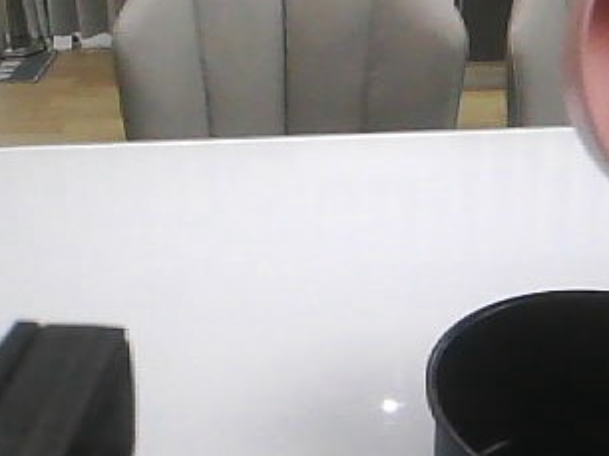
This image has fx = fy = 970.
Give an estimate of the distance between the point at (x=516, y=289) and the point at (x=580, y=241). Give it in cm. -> 9.6 cm
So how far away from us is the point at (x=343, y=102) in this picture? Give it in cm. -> 141.6 cm
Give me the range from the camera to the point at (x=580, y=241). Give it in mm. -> 746 mm
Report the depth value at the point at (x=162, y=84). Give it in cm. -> 131.9 cm
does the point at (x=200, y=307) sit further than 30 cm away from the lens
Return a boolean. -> True
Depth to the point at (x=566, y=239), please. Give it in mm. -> 750 mm
